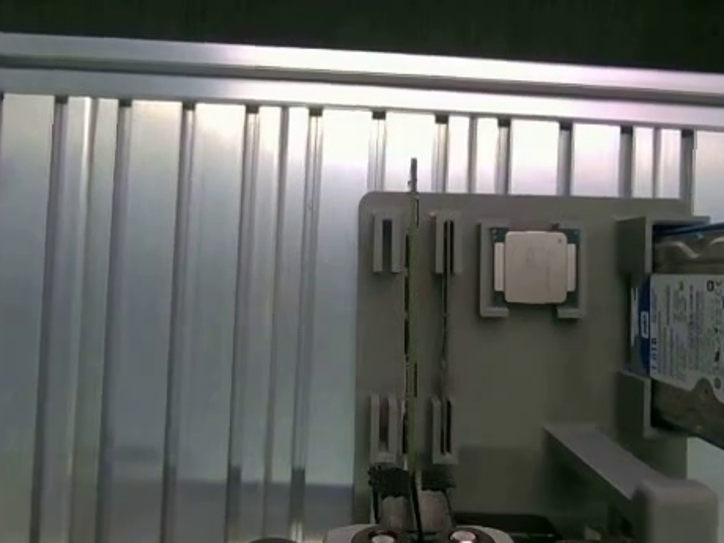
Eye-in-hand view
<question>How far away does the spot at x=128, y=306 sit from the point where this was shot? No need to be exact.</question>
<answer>approximately 15 in</answer>
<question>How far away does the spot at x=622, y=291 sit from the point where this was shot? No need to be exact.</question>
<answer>approximately 15 in</answer>
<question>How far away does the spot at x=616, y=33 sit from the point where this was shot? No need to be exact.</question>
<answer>approximately 49 in</answer>
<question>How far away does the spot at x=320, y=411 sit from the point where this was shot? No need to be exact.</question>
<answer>approximately 15 in</answer>
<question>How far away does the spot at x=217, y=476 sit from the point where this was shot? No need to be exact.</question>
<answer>approximately 15 in</answer>
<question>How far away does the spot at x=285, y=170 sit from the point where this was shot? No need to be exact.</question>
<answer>approximately 15 in</answer>
